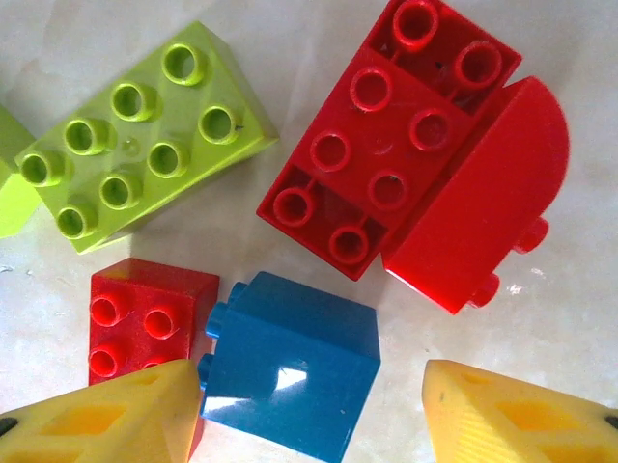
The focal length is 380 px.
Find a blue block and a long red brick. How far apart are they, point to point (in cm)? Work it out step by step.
Blue block: at (290, 352), depth ≈ 9.2 cm
Long red brick: at (386, 164), depth ≈ 8.8 cm
Difference across the image ≈ 5.0 cm
Depth difference = 9.2 - 8.8 = 0.4 cm
Total distance = sqrt(difference across the image^2 + depth difference^2) = sqrt(5.0^2 + 0.4^2) = 5.0 cm
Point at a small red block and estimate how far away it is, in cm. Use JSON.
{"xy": [145, 309], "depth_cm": 10.6}
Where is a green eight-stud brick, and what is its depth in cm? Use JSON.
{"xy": [135, 135], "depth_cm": 9.6}
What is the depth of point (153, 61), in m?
0.092
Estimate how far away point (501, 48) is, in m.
0.081
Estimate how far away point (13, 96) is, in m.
0.118
